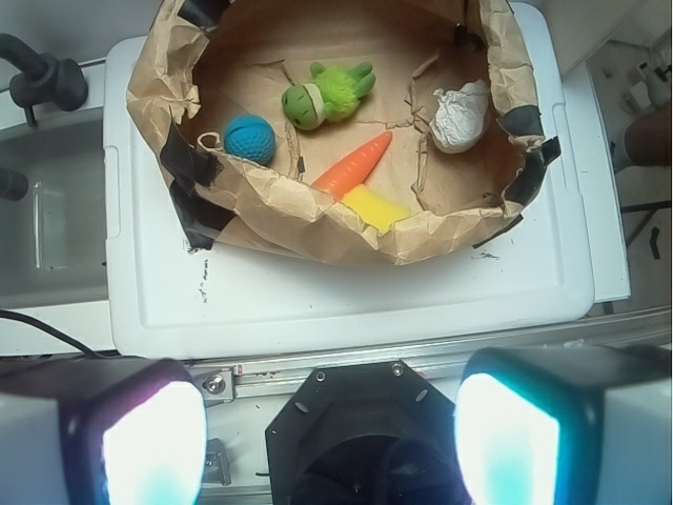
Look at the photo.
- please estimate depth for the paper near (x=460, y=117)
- About 254 millimetres
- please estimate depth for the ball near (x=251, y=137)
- About 270 millimetres
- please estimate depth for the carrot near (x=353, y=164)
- About 291 millimetres
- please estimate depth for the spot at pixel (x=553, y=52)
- About 315 millimetres
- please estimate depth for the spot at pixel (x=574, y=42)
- About 283 millimetres
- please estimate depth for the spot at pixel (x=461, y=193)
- About 298 millimetres
